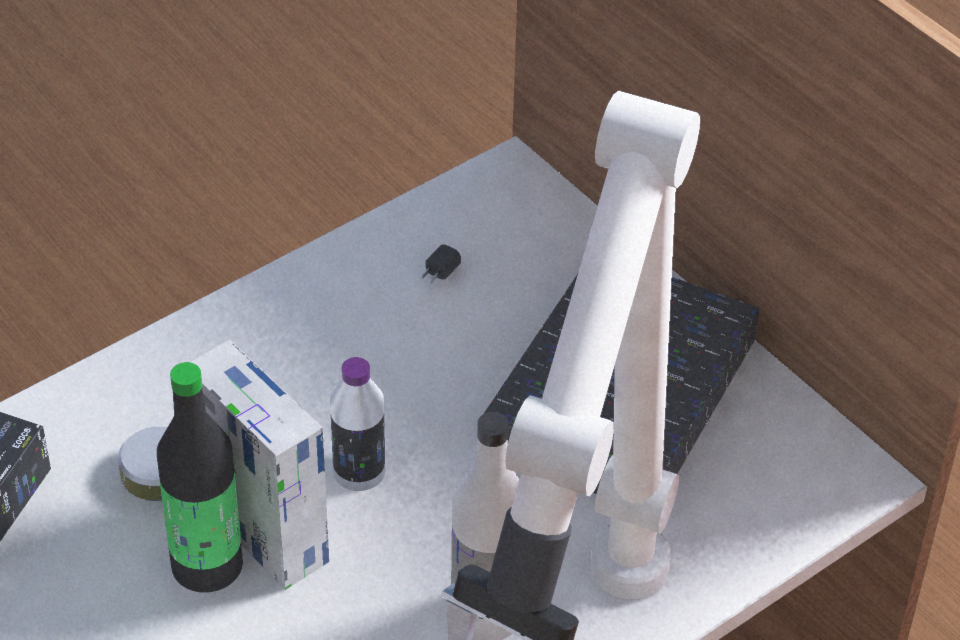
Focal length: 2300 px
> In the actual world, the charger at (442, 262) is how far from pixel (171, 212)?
1.28 meters
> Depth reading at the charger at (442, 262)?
2.73 meters
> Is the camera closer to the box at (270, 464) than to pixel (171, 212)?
yes
